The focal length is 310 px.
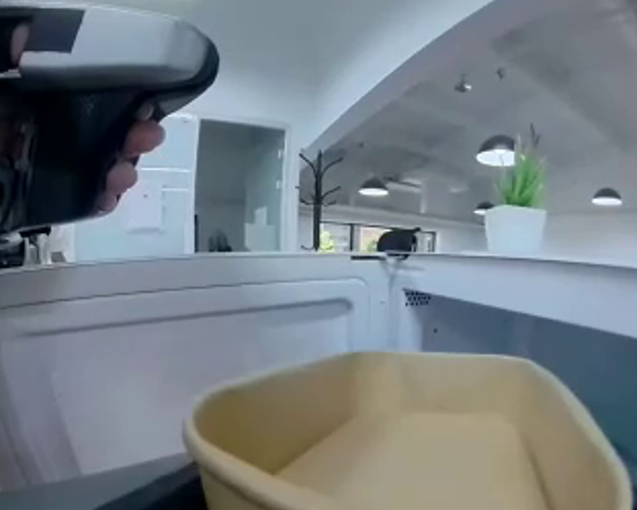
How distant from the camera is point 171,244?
2.982 metres

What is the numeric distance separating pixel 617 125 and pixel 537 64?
2008 mm

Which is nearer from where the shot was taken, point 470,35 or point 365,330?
point 365,330

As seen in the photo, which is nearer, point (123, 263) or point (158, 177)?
point (123, 263)

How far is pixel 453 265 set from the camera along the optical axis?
21.7 centimetres

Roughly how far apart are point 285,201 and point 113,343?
125.92 inches

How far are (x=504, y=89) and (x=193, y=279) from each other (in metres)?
4.735

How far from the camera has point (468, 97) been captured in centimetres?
387.4

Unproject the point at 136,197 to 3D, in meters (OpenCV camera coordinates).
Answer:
(-1.714, -0.571, 2.883)

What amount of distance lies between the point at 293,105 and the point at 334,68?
72.1 cm

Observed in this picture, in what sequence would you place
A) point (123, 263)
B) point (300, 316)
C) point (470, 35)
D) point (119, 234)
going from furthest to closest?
point (119, 234), point (470, 35), point (300, 316), point (123, 263)

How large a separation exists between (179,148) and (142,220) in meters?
0.756

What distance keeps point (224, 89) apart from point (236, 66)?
288mm

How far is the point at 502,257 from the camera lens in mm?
173

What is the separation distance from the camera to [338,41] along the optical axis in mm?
2741

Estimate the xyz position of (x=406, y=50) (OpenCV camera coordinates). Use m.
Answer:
(0.450, -1.215, 1.653)

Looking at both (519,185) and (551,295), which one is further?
(519,185)

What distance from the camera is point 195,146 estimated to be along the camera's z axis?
120.31 inches

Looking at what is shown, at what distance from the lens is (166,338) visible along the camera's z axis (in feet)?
0.747

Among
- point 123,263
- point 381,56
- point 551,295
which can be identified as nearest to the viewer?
point 551,295

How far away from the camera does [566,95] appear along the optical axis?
3.237 meters

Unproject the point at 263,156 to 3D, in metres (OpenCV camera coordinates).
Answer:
(-0.666, -1.161, 3.759)

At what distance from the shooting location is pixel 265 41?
3.243 m
